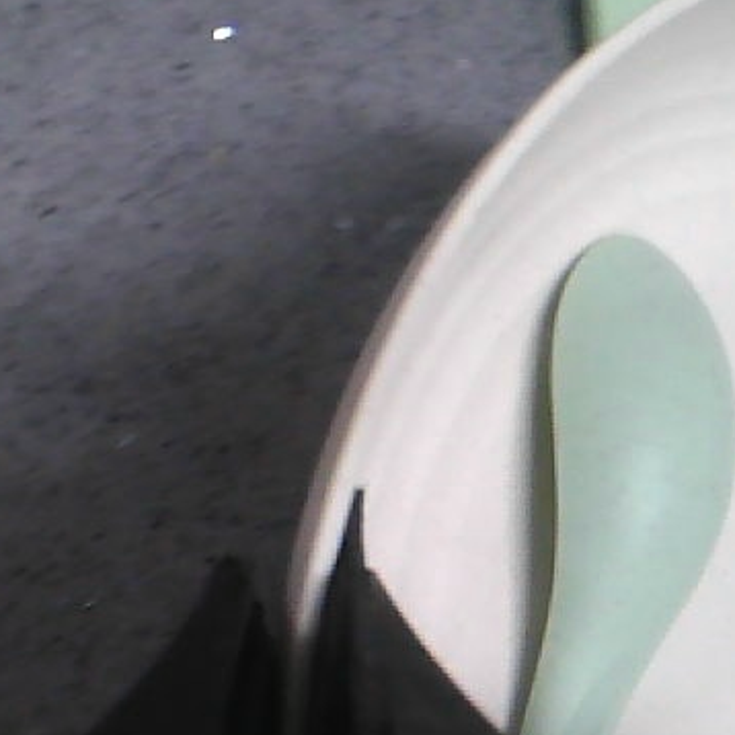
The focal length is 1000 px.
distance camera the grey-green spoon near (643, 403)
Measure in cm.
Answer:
17.7 cm
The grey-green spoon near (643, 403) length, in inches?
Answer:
3.3 in
